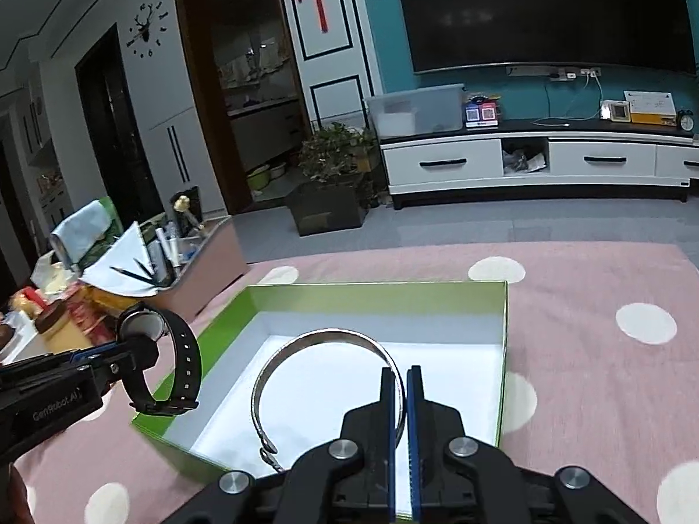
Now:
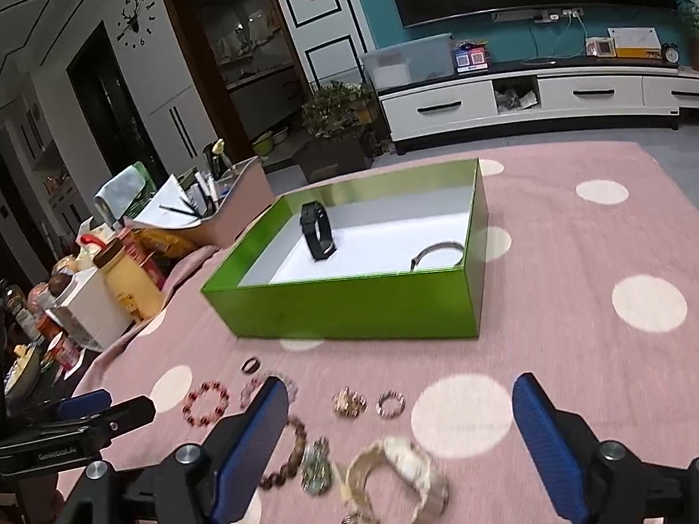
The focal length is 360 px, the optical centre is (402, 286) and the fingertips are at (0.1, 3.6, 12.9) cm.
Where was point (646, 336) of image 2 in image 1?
out of view
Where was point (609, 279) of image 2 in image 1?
[656, 469]
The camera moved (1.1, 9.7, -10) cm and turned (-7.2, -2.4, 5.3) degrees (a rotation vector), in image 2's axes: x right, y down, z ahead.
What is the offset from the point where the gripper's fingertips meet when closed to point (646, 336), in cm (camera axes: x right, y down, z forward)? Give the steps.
In image 1: out of view, so can't triangulate
Estimated depth ≈ 23.5 cm
Right of the camera ≈ 19.4 cm
Down from the camera ≈ 4.0 cm
Offset = (right, down, depth) - fingertips = (19.4, 4.0, 23.5) - (0.1, 3.6, 12.9) = (19.3, 0.4, 10.6) cm
Between the fingers? no
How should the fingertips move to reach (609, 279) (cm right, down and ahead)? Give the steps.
In image 1: (656, 469)
Lens distortion: too large to triangulate
Estimated depth ≈ 29.1 cm
Right of the camera ≈ 19.1 cm
Down from the camera ≈ -0.6 cm
Offset = (right, down, depth) - fingertips = (19.1, -0.6, 29.1) - (0.1, 3.6, 12.9) = (19.0, -4.2, 16.2) cm
Between the fingers? no
